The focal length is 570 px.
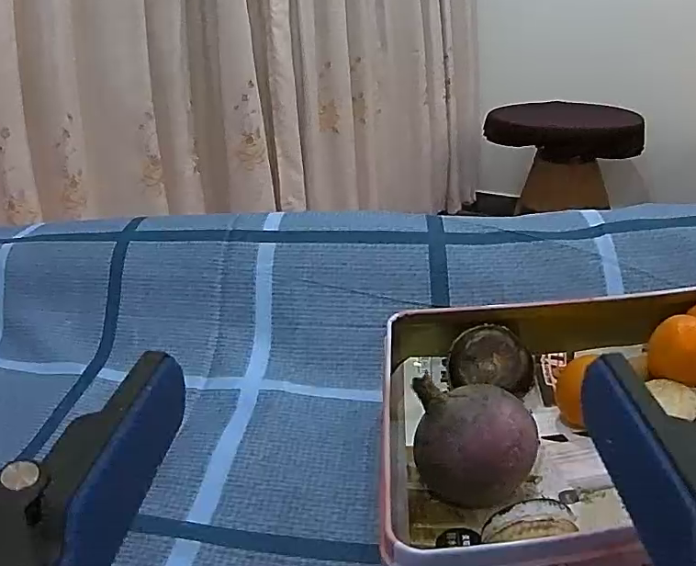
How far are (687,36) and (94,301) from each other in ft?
7.985

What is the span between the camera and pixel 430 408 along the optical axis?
219 mm

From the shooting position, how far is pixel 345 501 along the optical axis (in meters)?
0.232

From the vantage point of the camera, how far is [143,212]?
126.1 centimetres

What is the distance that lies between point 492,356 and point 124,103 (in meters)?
1.141

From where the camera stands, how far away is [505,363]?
0.245 m

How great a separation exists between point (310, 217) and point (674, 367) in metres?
0.243

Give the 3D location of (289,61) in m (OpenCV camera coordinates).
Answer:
(-0.166, -0.604, 1.465)

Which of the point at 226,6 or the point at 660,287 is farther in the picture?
the point at 226,6

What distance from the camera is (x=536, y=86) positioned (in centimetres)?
237.7

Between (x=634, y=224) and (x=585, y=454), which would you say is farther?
(x=634, y=224)

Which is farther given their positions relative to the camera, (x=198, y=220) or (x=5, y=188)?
(x=5, y=188)

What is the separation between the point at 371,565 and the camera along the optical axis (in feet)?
0.654

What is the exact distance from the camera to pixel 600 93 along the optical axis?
87.92 inches

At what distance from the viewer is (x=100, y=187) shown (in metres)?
1.178

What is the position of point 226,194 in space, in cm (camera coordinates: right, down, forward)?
(-32.3, -22.9, 145.9)

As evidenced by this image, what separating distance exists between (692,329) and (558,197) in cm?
189.2
